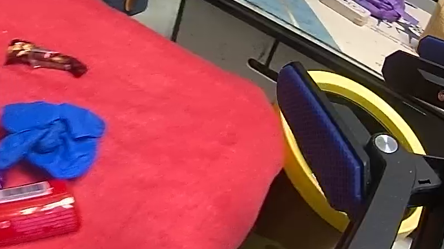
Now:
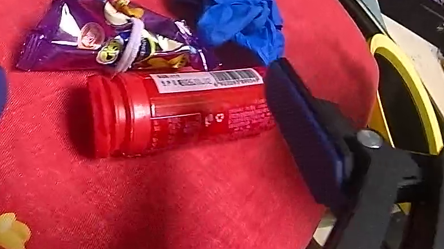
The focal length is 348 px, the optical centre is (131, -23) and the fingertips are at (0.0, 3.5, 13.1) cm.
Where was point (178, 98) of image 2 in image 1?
out of view
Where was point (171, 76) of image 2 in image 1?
out of view
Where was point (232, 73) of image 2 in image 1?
[20, 189]
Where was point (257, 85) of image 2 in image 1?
[41, 196]
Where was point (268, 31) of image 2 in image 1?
[64, 146]
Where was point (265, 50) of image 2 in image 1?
[54, 165]
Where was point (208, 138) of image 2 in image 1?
[4, 240]
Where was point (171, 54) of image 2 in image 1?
out of view
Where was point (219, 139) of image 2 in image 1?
[16, 240]
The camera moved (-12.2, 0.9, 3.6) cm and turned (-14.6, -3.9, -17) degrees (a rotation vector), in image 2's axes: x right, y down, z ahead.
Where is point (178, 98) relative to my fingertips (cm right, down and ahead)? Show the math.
Same point in image 1: out of view, so can't triangulate
Depth ~ 13.0 cm
Right of the camera ~ 1.8 cm
Down from the camera ~ 4.8 cm
Offset = (right, down, depth) - fingertips = (1.8, 4.8, 13.0) - (0.0, 3.5, 13.1) = (1.8, 1.3, -0.1) cm
Is that point where the fingertips would close? maybe
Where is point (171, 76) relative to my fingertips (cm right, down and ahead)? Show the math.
Same point in image 1: out of view, so can't triangulate
Depth ~ 14.0 cm
Right of the camera = (x - centre x) * depth / focal length = (171 - 131) * 14.0 / 348 = 1.6 cm
Down from the camera = (y - centre y) * depth / focal length = (76 - (-23)) * 14.0 / 348 = 4.0 cm
Offset = (right, down, depth) - fingertips = (1.6, 4.0, 14.0) - (0.0, 3.5, 13.1) = (1.6, 0.5, 0.9) cm
Is that point where the fingertips would close? maybe
